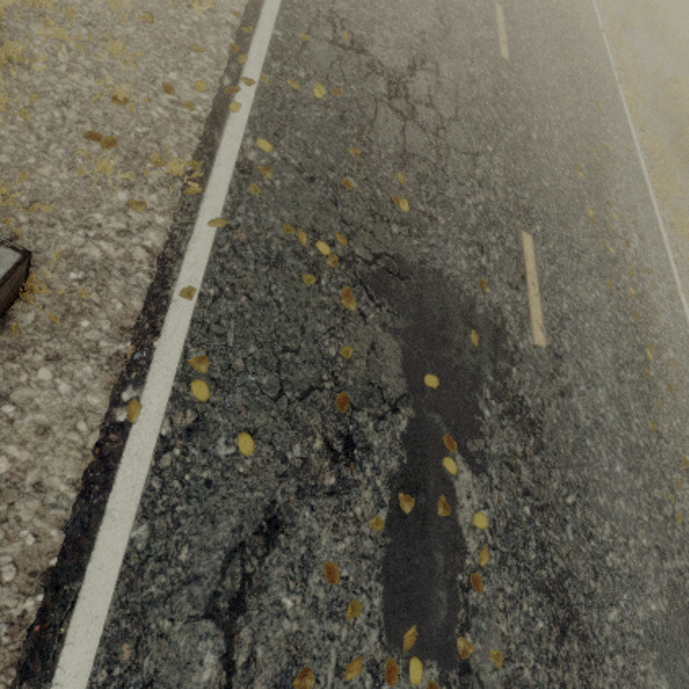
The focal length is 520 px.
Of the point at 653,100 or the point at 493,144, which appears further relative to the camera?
the point at 653,100

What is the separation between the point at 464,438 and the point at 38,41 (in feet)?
15.8

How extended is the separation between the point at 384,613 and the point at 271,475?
117cm

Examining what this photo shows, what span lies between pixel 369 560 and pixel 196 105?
404 centimetres

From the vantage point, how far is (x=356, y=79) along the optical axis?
223 inches

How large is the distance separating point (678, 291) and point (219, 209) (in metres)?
7.40

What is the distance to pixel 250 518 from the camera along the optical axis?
3.45 meters

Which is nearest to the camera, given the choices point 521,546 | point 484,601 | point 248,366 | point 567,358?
point 248,366

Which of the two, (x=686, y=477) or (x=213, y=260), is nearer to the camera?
(x=213, y=260)

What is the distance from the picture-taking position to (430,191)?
5576 mm

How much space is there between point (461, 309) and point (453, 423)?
3.89ft

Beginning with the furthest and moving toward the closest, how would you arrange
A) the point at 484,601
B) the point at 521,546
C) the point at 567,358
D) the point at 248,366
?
1. the point at 567,358
2. the point at 521,546
3. the point at 484,601
4. the point at 248,366

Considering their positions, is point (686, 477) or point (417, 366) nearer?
point (417, 366)

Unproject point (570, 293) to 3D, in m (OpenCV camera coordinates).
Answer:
(2.69, -0.65, 6.32)

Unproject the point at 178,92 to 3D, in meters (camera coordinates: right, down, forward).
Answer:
(-1.52, -2.31, 4.50)

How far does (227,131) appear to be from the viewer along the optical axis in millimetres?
4480

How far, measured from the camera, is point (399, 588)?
150 inches

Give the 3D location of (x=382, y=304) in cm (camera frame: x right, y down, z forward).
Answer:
(33, -38, 465)

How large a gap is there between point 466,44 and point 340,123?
343 centimetres

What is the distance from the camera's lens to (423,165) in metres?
5.69

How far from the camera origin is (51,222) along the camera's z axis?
3540 mm

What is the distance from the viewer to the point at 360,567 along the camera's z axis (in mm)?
3712

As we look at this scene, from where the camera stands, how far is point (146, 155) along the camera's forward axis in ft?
13.5
